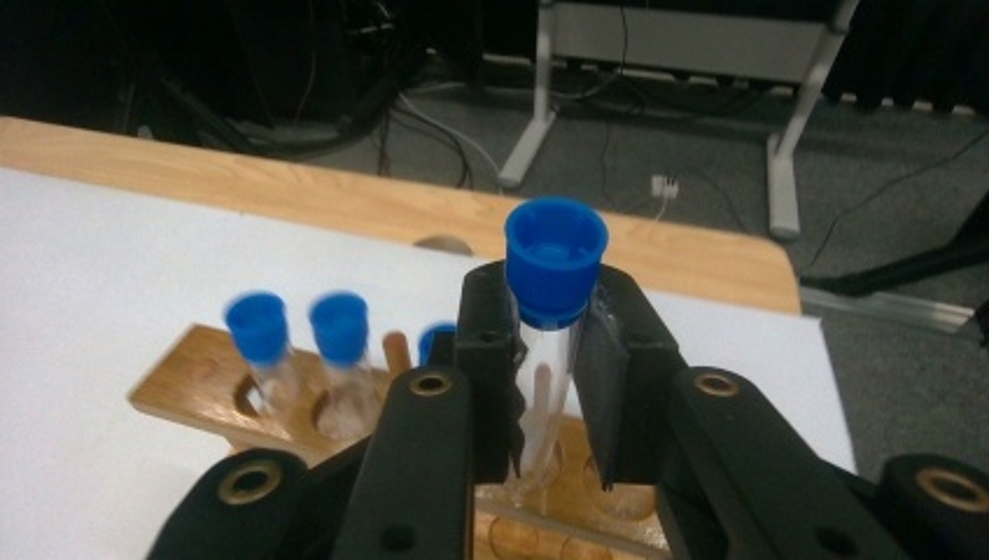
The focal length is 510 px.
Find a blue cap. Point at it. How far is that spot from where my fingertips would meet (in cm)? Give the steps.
Where the fingertips would meet: pixel (533, 308), depth ≈ 11.2 cm
Blue cap: pixel (553, 227), depth ≈ 7.4 cm
Ahead = object depth - fingertip depth = 7.4 - 11.2 = -3.8 cm
Right of the fingertips ≈ 0.0 cm
Down from the fingertips ≈ -1.4 cm
Straight-line distance = √(ahead² + right² + down²) = √((-3.8)² + 0.0² + (-1.4)²) = 4.0 cm
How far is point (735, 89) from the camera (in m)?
1.904
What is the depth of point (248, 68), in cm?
141.0
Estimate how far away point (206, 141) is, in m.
1.513
